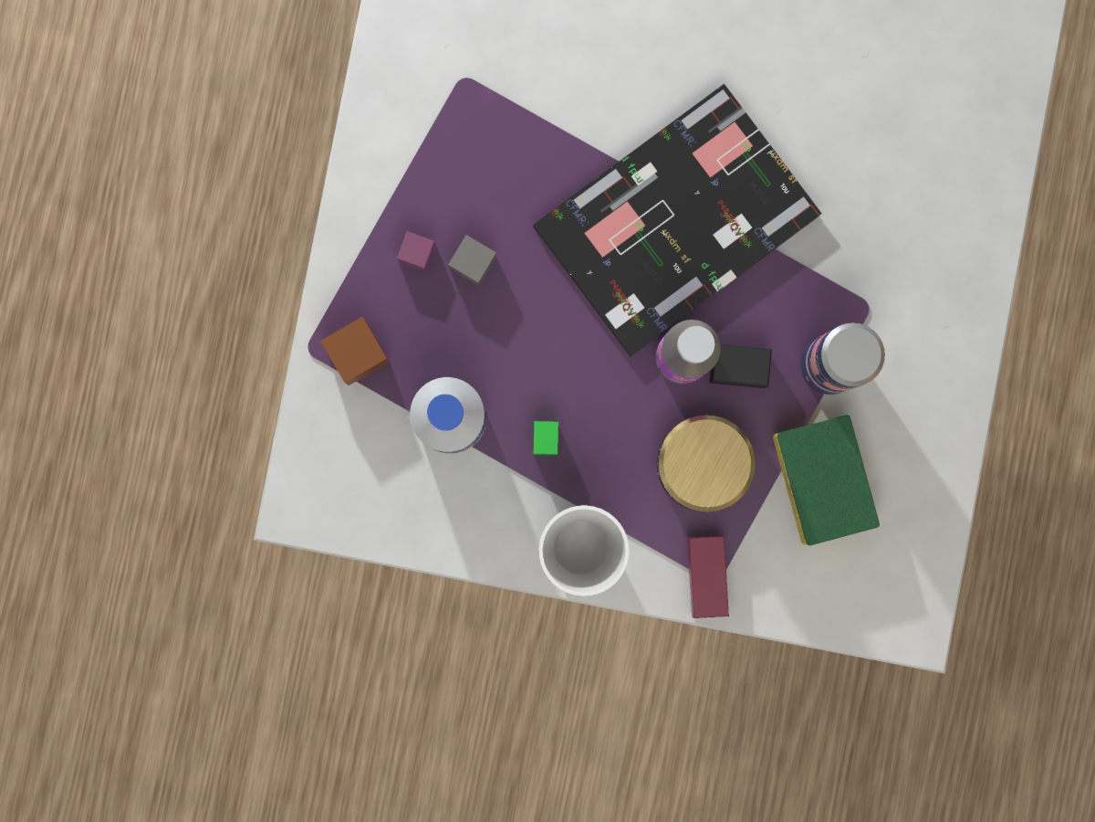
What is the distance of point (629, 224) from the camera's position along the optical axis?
1.76 meters

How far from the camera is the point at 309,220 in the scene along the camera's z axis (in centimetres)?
243.3

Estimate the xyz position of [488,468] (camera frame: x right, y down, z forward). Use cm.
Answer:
(-5.3, 5.1, 176.3)

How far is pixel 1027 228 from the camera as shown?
2.44 m

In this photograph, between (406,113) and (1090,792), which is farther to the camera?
(1090,792)

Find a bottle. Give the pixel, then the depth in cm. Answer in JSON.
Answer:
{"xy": [687, 352], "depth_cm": 162.1}

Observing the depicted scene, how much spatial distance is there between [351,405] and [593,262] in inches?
9.91

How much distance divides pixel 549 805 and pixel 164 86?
100.5 cm

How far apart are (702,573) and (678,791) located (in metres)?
0.74

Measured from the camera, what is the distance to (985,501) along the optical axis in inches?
95.58

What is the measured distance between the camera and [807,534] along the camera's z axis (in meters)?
1.73

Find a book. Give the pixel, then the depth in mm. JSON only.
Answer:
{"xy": [677, 219], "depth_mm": 1759}

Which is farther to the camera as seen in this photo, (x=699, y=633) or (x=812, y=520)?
(x=699, y=633)

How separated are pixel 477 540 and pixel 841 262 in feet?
1.35

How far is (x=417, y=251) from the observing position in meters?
1.74

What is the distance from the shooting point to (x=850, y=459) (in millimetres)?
1729

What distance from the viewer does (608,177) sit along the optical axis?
176.0 centimetres

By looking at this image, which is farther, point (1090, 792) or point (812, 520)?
point (1090, 792)

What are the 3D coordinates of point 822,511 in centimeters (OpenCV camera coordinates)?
(24.1, 8.8, 172.7)
